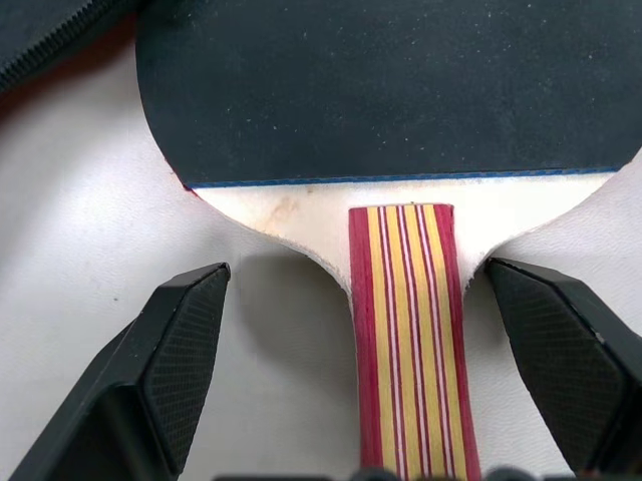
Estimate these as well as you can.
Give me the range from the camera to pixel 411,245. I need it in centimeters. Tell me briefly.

Measured from the camera, pixel 411,245 is 9.2 cm away.

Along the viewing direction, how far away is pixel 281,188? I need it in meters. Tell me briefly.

Measured from the camera, pixel 281,188 is 0.102 m away.

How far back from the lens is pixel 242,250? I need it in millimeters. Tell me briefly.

In camera coordinates, pixel 242,250 has a depth of 115 mm.

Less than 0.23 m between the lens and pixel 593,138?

yep

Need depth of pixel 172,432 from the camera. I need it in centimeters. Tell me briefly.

From the viewpoint of this photo, pixel 172,432 is 6.8 cm away.

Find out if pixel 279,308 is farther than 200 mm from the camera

nope

